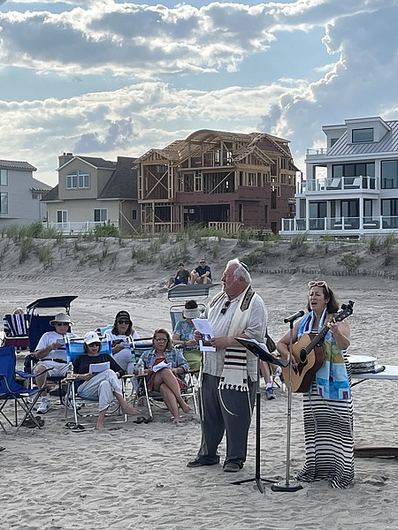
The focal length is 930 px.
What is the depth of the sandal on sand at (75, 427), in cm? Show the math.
Endpoints: (64, 424), (85, 430)
True span: about 20.7 cm
Span in the image = sqrt((85 - 64)^2 + (430 - 424)^2) = 22 px
Depth = focal length * true span / span in the image = 930 * 20.7 / 22 = 875.0 cm
